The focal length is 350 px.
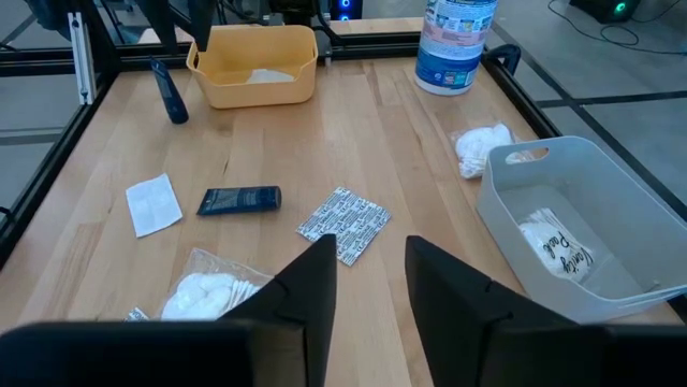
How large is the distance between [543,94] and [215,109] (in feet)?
7.376

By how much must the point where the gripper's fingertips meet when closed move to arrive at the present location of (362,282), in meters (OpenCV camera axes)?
(0.011, 0.079, 0.268)

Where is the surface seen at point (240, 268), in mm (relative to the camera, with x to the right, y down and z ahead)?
(-112, 84, 386)

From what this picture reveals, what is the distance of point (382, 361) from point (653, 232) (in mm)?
305

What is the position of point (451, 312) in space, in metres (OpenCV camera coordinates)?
(0.023, 0.025, 0.073)

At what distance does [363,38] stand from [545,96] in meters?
1.934

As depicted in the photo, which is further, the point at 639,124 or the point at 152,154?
the point at 639,124

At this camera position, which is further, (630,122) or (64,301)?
(630,122)

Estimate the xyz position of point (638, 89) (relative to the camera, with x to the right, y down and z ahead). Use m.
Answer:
(1.929, -0.666, 2.249)

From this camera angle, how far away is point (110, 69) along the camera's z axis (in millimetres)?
645

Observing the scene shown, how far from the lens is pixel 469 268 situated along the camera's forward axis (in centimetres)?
8.2

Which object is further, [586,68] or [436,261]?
[586,68]

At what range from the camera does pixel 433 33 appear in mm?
556

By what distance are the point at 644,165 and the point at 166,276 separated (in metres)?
2.240

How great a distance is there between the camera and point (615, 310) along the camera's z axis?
11.55 inches

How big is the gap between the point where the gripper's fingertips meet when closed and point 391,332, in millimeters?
264

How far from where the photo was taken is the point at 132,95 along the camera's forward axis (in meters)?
0.610

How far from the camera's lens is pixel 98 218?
0.430m

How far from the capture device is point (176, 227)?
0.422 m

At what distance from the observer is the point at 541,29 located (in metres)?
2.845

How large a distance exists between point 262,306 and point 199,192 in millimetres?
435

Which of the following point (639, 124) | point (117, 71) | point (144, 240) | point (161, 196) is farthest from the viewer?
point (639, 124)

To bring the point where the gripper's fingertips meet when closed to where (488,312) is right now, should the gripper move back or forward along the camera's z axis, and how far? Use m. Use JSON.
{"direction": "back", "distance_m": 0.047}

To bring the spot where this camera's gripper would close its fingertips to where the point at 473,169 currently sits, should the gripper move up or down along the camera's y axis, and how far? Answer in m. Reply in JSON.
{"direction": "up", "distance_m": 0.050}

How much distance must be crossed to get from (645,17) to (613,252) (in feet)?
12.430

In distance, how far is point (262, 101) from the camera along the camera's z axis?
572 millimetres

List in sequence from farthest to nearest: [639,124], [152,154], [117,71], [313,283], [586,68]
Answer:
[586,68] → [639,124] → [117,71] → [152,154] → [313,283]
